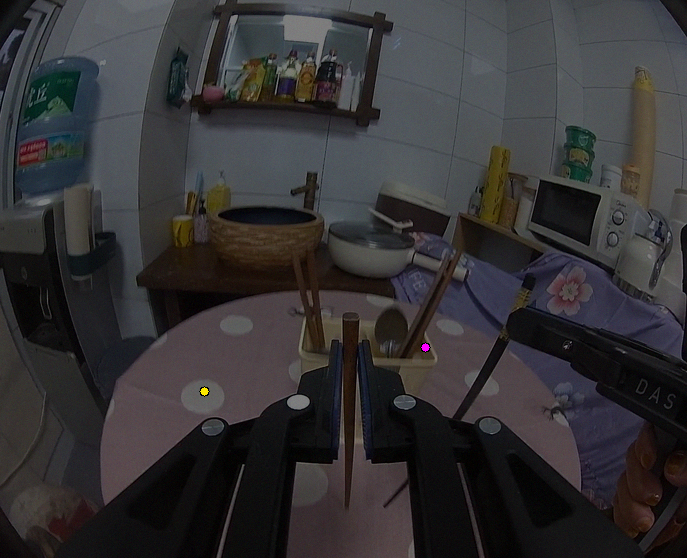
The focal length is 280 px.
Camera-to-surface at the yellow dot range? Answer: 362 mm
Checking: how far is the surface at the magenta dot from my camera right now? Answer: 300 mm
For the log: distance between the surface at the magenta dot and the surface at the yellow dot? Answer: 325 mm
